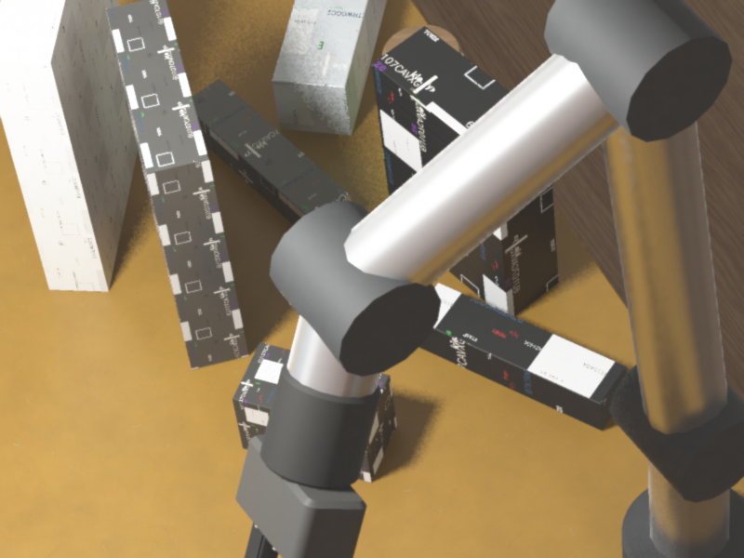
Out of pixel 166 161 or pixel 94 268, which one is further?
pixel 94 268

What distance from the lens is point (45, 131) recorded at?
2555 mm

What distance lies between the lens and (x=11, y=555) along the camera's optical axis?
8.390ft

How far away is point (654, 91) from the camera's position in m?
1.943

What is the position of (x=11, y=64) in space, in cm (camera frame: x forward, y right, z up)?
(249.1, -29.8, 17.7)

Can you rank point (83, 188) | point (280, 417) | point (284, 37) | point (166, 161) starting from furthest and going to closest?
point (284, 37) → point (83, 188) → point (166, 161) → point (280, 417)

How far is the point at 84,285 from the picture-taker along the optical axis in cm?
272.2

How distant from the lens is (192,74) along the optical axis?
2881 millimetres

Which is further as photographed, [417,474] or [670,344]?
[417,474]

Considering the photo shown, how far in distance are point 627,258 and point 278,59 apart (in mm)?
727

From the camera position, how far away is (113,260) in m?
2.742

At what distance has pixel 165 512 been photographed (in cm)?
257.1

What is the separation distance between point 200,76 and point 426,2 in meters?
1.121

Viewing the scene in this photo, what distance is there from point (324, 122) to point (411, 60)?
0.253 m

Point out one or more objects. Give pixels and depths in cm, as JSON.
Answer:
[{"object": "box", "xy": [524, 358], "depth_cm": 258.7}]

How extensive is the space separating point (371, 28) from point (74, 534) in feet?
1.957

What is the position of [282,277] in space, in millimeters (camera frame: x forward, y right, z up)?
(2127, -63, 1)

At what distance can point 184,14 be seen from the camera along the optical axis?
2931 millimetres
